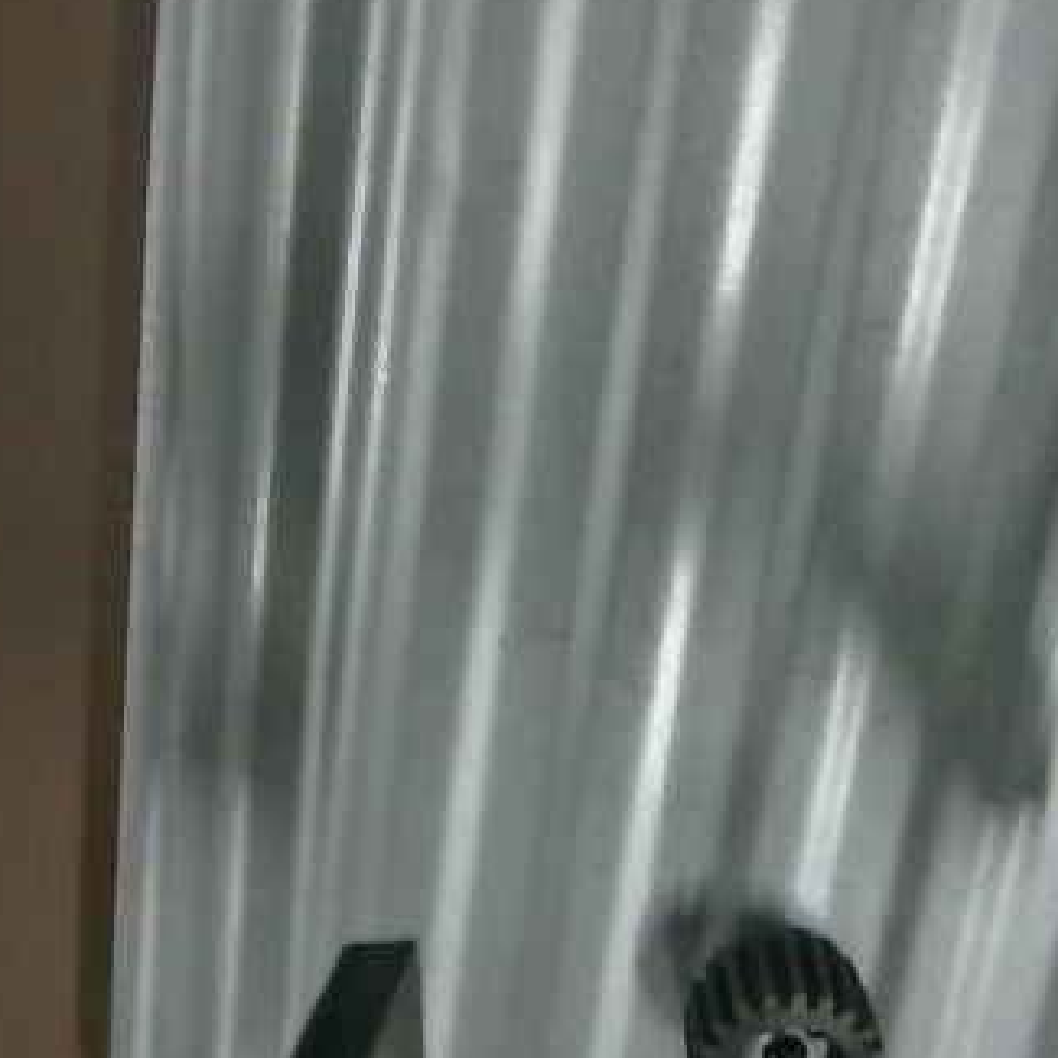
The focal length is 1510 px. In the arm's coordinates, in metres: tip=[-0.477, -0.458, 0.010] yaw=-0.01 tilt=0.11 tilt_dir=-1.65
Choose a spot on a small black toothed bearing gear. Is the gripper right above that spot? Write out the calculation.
Small black toothed bearing gear: pixel (786, 1040)
Going straight down, the gripper lands at: (793, 949)
Gap right in the image ≈ -0.001 m
Gap up in the image ≈ -0.012 m
Image right, in the arm's axes = (cos(yaw), sin(yaw)) = (cos(-0.01), sin(-0.01)) = (1.000, -0.010)
Image up, in the arm's axes = (-sin(yaw), cos(yaw)) = (0.010, 1.000)
Move = gap right × image right + gap up × image up = -0.001 × (1.000, -0.010) + (-0.012) × (0.010, 1.000) = (-0.001, -0.012) m
Target = tip + move = (-0.477, -0.458) + (-0.001, -0.012) = (-0.478, -0.470) m
Distance to move = √((-0.001)² + (-0.012)²) = 0.012 m
Lined up (within 0.02 m)? 0.012 < 0.02, so yes
